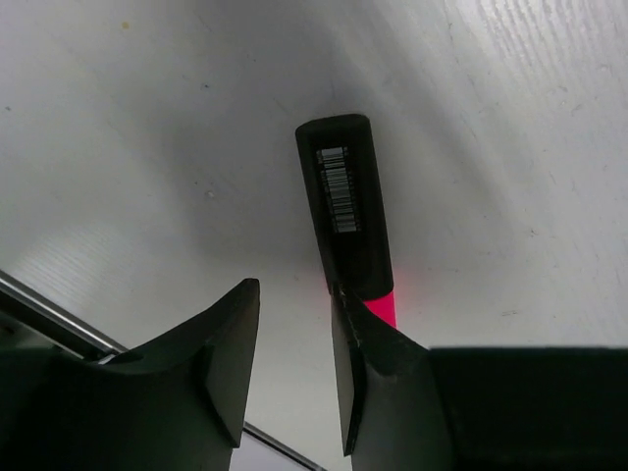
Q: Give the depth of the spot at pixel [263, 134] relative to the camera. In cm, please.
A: About 13 centimeters from the camera.
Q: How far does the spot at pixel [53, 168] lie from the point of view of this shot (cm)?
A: I'd say 15 centimeters.
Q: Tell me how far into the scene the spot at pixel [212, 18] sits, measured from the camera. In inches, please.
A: 4 inches or so.
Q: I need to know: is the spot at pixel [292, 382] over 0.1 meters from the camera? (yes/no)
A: yes
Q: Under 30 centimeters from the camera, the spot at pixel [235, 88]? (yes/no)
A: yes
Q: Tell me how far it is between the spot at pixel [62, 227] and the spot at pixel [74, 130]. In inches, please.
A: About 2 inches.
